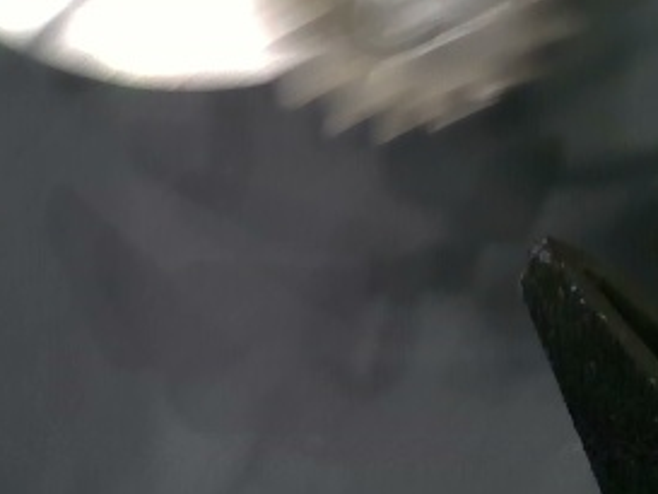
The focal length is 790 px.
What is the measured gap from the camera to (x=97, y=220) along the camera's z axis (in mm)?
167

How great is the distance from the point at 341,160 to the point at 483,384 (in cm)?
7.8

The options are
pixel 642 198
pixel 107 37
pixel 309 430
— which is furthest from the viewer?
pixel 309 430

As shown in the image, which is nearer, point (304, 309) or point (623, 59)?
point (623, 59)

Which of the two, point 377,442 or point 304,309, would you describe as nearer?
point 304,309

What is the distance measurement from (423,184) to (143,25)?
7.1 centimetres

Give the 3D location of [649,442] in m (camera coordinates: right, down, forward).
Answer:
(0.037, 0.023, 0.101)

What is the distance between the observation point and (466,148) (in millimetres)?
174

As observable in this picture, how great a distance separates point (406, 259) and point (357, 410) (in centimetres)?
4.8

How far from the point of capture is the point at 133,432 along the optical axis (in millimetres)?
204

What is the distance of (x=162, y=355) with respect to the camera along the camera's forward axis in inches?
7.50

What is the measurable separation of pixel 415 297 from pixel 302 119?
0.055m

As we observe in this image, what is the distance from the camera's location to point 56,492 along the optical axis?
0.698 ft

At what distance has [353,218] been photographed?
179mm

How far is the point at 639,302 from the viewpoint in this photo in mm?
118

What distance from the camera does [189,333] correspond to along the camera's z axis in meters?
0.188

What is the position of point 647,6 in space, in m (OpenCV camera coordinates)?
(0.058, -0.045, 0.164)

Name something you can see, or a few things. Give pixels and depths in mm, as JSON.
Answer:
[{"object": "blurred smaller gear", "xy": [427, 1], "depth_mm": 126}]
